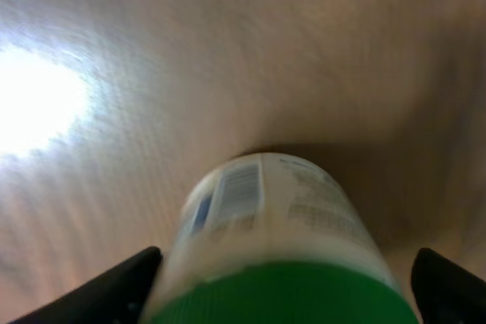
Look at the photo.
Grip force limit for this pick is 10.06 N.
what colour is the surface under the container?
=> The surface is brown.
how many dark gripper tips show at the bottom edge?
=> Two.
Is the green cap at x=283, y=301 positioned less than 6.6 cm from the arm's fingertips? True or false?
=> True.
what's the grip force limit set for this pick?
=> 10.06 N
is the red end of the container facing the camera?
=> No, that end is green.
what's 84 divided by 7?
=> 12
